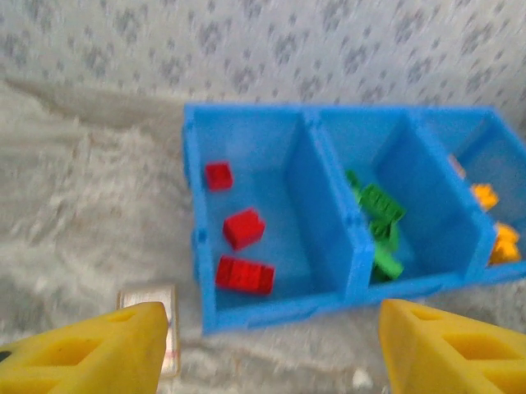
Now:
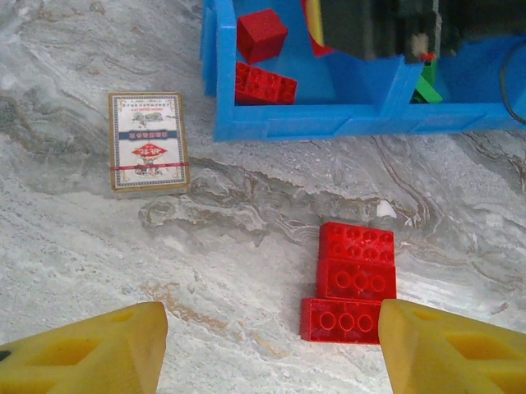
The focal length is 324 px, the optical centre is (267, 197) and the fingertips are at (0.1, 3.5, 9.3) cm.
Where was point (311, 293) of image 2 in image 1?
out of view
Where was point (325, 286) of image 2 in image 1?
out of view
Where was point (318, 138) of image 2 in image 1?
[294, 321]
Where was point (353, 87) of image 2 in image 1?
[321, 267]
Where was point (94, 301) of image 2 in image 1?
out of view
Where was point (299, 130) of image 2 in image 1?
[276, 317]
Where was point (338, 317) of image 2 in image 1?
out of view
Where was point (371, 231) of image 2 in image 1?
out of view
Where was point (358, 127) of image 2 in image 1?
[329, 309]
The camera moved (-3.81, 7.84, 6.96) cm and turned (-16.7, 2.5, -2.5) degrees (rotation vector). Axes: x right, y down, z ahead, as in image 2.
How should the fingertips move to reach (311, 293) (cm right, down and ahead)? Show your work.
Same point in image 1: out of view, so can't triangulate
Estimated depth ≈ 27.4 cm
Right of the camera = (x - centre x) · depth / focal length = (311 - 267) · 27.4 / 324 = 3.7 cm
Down from the camera = (y - centre y) · depth / focal length = (293 - 197) · 27.4 / 324 = 8.1 cm
From the fingertips = (right, down, depth) - fingertips = (3.7, 8.1, 27.4) - (0.1, 3.5, 9.3) = (3.6, 4.6, 18.1) cm
If I closed now, would that point be between the fingertips? no
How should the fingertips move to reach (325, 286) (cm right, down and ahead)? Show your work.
Same point in image 1: out of view, so can't triangulate
Estimated depth ≈ 25.8 cm
Right of the camera = (x - centre x) · depth / focal length = (325 - 267) · 25.8 / 324 = 4.6 cm
Down from the camera = (y - centre y) · depth / focal length = (286 - 197) · 25.8 / 324 = 7.1 cm
From the fingertips = (right, down, depth) - fingertips = (4.6, 7.1, 25.8) - (0.1, 3.5, 9.3) = (4.5, 3.6, 16.5) cm
If I closed now, would that point be between the fingertips? no
